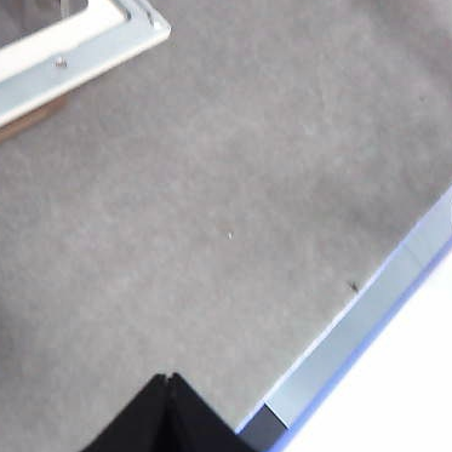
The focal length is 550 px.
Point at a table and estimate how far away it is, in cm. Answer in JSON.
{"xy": [135, 232], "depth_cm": 36.6}
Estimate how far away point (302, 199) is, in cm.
41.5
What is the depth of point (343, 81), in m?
0.47
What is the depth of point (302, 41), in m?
0.47
